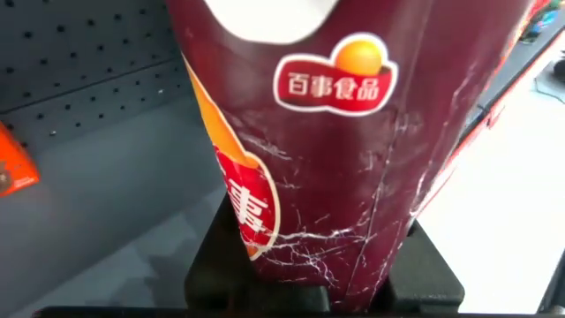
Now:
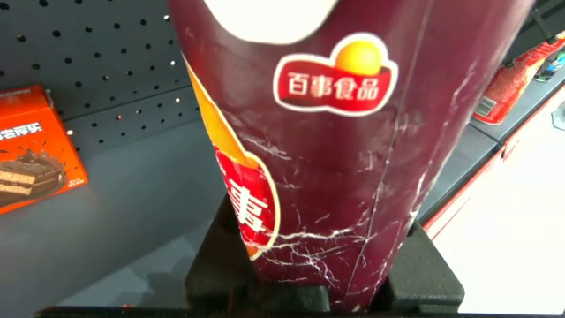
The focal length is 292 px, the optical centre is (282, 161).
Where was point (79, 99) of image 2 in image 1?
[15, 88]
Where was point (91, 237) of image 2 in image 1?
[44, 240]
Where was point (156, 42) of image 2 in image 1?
[101, 19]
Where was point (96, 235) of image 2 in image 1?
[50, 238]
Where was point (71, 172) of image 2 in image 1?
[17, 171]
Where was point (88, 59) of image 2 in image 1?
[17, 40]
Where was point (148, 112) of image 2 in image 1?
[104, 99]
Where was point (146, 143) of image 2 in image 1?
[105, 133]
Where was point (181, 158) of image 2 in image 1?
[145, 147]
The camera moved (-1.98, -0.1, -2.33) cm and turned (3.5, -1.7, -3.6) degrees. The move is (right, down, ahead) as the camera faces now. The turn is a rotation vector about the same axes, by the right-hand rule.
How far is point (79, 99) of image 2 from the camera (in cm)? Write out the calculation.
Same point in image 1: (15, 88)
Lens distortion: small
Corrected for the turn = (15, 88) rotated by (-3.5, 1.7, 3.6) degrees = (39, 93)
Parallax in x = 39 - 79 = -40 px
Pixels from centre = 39 - 282 = -243 px
Depth = (focal length · move right - pixels from centre · move ahead) / parallax = (292 · (-1.98) - (-243) · (-2.33)) / (-40) = (-578.16 - 566.19) / (-40) = -1144.35 / (-40) = 28.6 cm
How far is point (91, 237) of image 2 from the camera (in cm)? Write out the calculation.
Same point in image 1: (44, 240)
Lens distortion: small
Corrected for the turn = (44, 240) rotated by (-3.5, 1.7, 3.6) degrees = (49, 242)
Parallax in x = 49 - 91 = -42 px
Pixels from centre = 49 - 282 = -233 px
Depth = (focal length · move right - pixels from centre · move ahead) / parallax = (292 · (-1.98) - (-233) · (-2.33)) / (-42) = (-578.16 - 542.89) / (-42) = -1121.05 / (-42) = 26.7 cm
